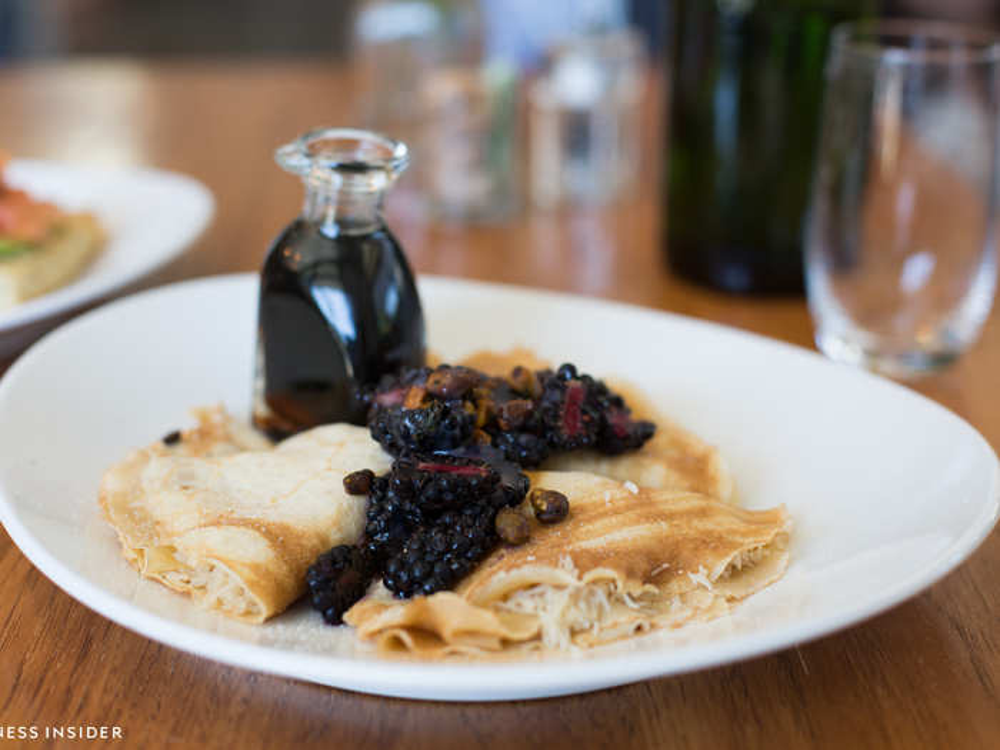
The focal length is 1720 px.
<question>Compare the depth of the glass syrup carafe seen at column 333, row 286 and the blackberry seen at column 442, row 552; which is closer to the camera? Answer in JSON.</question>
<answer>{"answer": "blackberry"}</answer>
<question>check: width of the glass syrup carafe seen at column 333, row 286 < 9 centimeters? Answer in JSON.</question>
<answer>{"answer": true}</answer>
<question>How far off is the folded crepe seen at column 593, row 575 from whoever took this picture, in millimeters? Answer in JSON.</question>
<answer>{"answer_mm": 414}</answer>
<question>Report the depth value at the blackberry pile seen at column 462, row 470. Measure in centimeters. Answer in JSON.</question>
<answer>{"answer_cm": 43.2}</answer>
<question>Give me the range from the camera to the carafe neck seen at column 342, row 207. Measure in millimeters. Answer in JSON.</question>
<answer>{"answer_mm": 512}</answer>
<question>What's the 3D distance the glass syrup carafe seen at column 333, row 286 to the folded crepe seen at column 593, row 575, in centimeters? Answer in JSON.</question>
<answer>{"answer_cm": 13.6}</answer>
